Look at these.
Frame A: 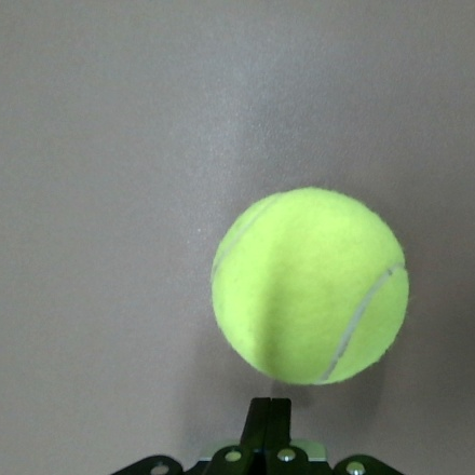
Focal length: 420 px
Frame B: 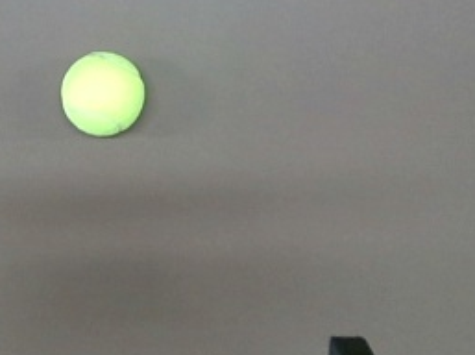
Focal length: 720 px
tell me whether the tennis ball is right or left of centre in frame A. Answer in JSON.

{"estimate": "right"}

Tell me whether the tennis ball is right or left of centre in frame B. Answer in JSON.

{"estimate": "left"}

